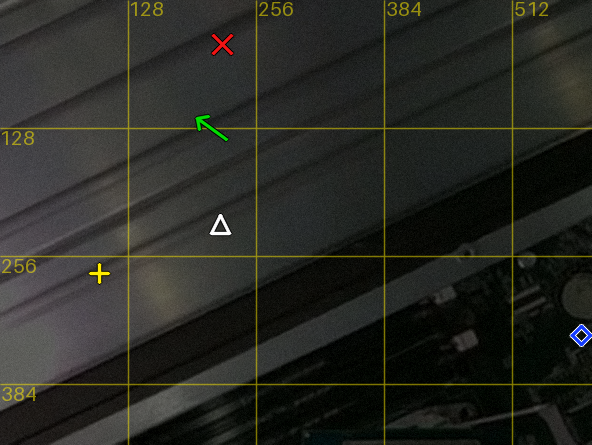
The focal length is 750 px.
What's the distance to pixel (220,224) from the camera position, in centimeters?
36.3 cm
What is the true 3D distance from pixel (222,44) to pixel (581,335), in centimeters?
21.5 cm
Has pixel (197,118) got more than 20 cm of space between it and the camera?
yes
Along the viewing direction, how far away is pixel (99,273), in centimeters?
36.8 cm
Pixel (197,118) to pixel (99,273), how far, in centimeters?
8.8 cm
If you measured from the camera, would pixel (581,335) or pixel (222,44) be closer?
pixel (581,335)
